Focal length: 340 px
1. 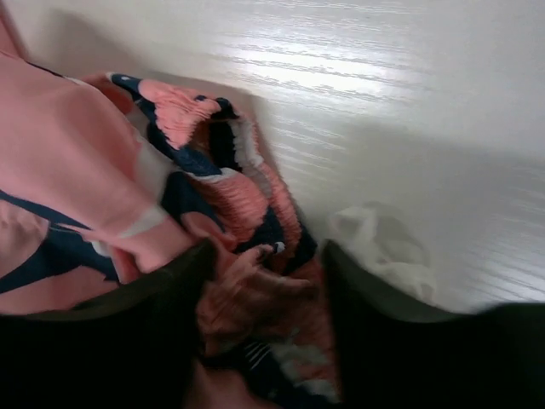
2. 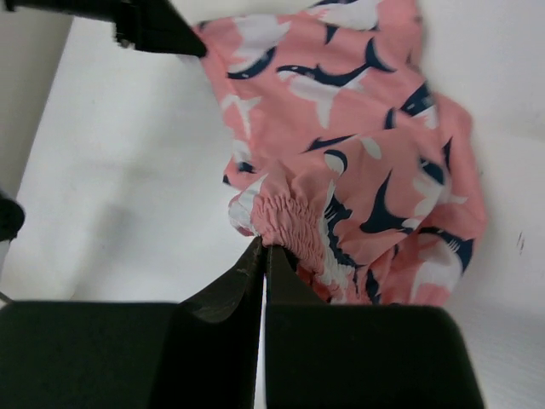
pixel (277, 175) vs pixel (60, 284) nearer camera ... Pixel (277, 175)
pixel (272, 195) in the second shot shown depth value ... 145 millimeters
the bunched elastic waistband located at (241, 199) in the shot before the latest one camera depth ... 137 millimeters
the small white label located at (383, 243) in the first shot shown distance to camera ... 144 millimeters
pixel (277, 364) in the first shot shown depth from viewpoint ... 132 millimeters
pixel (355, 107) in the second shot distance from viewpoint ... 353 millimeters
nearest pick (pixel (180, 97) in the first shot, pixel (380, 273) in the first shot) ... Pixel (180, 97) in the first shot
